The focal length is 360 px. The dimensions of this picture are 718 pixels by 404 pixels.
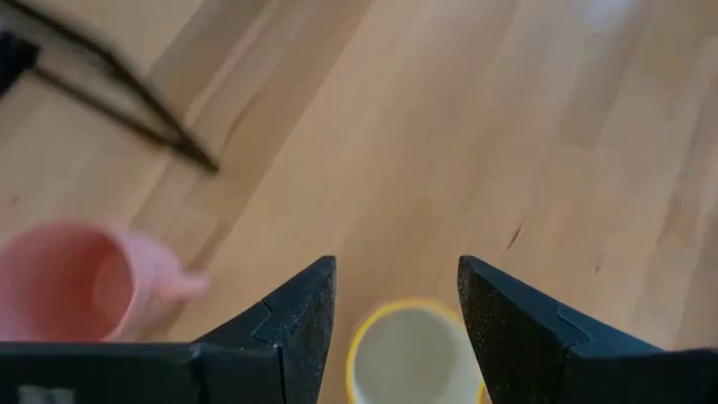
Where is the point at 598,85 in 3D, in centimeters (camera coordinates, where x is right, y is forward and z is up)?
(26.3, 40.0, 13.4)

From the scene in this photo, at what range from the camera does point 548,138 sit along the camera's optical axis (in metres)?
0.381

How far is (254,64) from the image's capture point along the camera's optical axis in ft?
1.177

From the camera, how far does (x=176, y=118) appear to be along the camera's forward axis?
0.338 m

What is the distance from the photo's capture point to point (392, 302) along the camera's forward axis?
0.330 meters

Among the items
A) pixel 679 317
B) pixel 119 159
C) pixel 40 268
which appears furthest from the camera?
pixel 679 317

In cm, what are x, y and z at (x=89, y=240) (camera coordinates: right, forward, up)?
(-19.3, 25.3, -2.4)

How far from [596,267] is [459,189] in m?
0.159

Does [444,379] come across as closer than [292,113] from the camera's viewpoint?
Yes

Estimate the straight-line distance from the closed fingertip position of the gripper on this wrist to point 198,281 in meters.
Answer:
0.189

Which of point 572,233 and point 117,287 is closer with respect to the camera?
point 117,287

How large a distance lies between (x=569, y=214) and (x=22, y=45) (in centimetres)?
54.7

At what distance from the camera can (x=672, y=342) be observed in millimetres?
354

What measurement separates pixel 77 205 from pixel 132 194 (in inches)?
1.80

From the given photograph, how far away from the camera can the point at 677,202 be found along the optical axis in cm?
38.4

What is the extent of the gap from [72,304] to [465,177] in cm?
34.9

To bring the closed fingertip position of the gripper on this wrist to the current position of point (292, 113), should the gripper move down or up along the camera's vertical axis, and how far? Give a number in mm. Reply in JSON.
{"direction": "up", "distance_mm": 109}

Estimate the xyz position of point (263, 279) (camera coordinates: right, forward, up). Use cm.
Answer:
(-8.8, 32.0, -6.5)

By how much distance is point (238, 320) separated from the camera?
0.218 feet

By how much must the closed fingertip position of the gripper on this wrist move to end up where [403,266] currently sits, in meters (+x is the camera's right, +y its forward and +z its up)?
(0.028, 0.228, -0.037)

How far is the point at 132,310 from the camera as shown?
0.720 feet

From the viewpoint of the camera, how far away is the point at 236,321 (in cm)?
6.6

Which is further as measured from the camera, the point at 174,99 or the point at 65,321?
the point at 174,99

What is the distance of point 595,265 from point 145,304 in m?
0.393

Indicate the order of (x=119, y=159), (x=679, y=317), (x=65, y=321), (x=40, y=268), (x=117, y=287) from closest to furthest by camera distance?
(x=40, y=268) → (x=65, y=321) → (x=117, y=287) → (x=119, y=159) → (x=679, y=317)

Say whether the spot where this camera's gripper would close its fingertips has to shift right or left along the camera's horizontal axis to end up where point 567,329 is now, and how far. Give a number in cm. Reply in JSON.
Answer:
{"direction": "right", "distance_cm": 2.6}

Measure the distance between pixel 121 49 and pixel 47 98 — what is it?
0.257 ft
